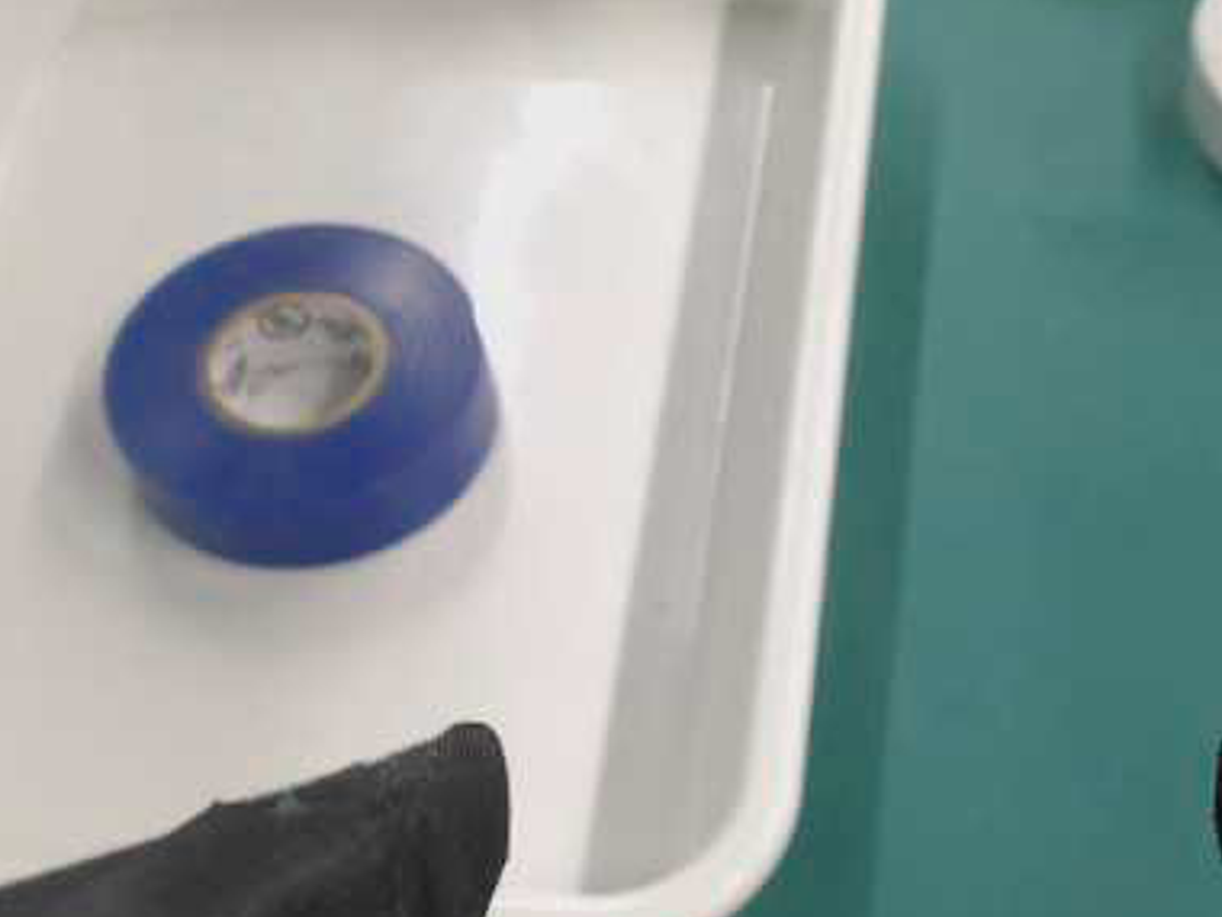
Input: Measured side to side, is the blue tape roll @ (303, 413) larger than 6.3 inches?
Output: no
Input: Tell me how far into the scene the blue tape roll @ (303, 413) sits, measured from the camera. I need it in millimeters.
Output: The blue tape roll @ (303, 413) sits about 414 millimeters away.
